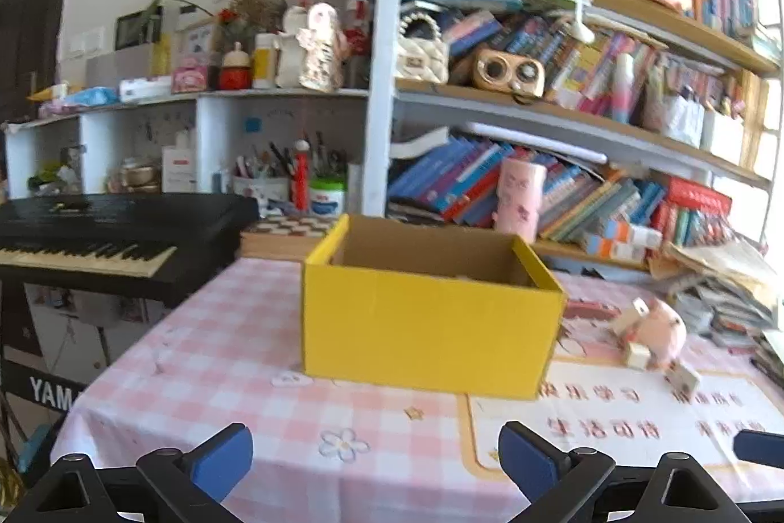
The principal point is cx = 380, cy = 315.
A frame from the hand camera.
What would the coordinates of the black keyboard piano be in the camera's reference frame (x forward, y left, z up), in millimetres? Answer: [680, 404, 139]
